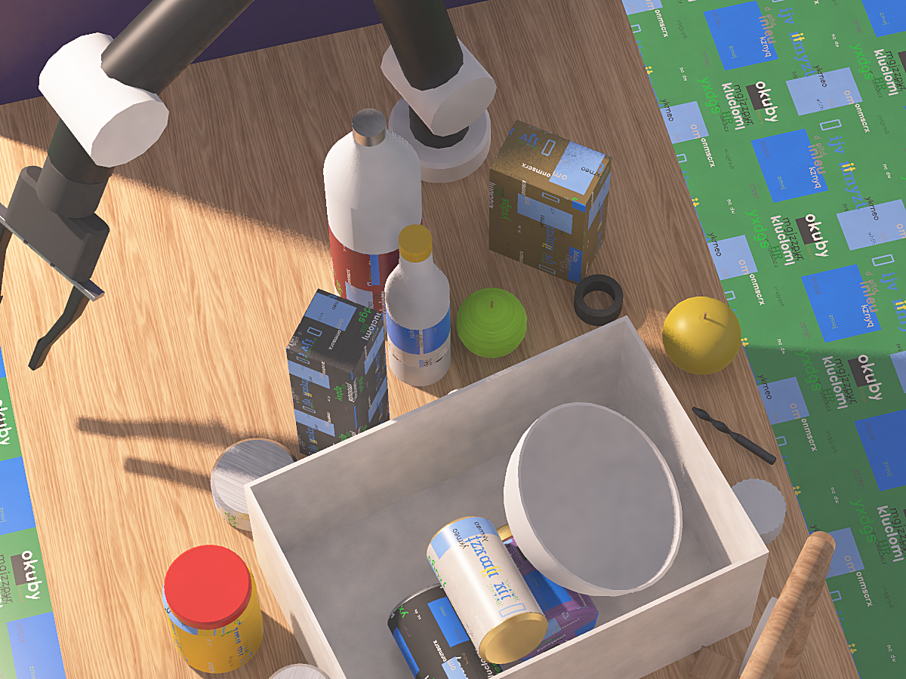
Looking through the camera, pixel [452, 485] is about 2.46 m away.
The scene depth at the jar at [213, 609] is 2.28 m.
The distance separating the jar at [213, 609] and the box at [548, 202] is roughly 0.50 m.
The z-distance from the camera to the box at [548, 202] is 2.45 m.
